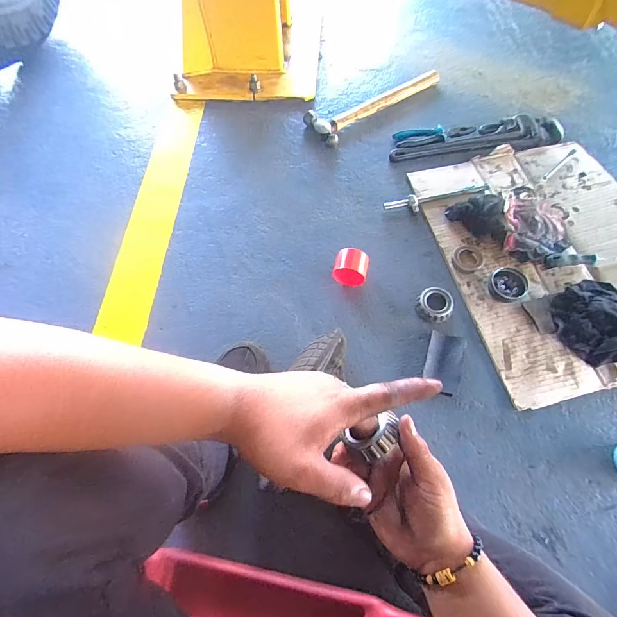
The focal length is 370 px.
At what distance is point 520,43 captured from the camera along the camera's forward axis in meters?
1.071

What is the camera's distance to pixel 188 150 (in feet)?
3.031

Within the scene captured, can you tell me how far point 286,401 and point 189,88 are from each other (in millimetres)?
1046

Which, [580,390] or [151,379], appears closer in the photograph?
[151,379]

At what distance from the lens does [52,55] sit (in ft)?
3.603

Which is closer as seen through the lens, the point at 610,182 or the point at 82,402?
the point at 82,402

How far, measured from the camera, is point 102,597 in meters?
0.209

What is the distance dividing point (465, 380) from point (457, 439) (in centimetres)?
10.3

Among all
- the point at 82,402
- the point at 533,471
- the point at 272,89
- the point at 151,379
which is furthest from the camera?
the point at 272,89

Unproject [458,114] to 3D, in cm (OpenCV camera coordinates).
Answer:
(38.6, -50.0, 94.9)

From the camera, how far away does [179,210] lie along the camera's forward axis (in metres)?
0.843

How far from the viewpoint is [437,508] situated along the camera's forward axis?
0.308 m

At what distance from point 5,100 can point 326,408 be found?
4.307ft

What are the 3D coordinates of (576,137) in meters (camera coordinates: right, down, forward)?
(0.651, -0.415, 0.894)

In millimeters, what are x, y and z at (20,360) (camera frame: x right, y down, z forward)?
(-148, 27, 190)

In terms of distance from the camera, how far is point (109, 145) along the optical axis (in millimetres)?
935

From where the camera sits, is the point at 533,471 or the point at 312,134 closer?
the point at 533,471

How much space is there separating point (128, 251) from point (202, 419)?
68.1cm

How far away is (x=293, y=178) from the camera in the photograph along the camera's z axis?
2.884 ft

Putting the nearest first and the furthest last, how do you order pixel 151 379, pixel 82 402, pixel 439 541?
pixel 82 402 < pixel 151 379 < pixel 439 541

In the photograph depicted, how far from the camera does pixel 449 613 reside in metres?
0.313

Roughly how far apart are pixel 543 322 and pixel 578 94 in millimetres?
716

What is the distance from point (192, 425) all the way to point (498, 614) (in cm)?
29.4
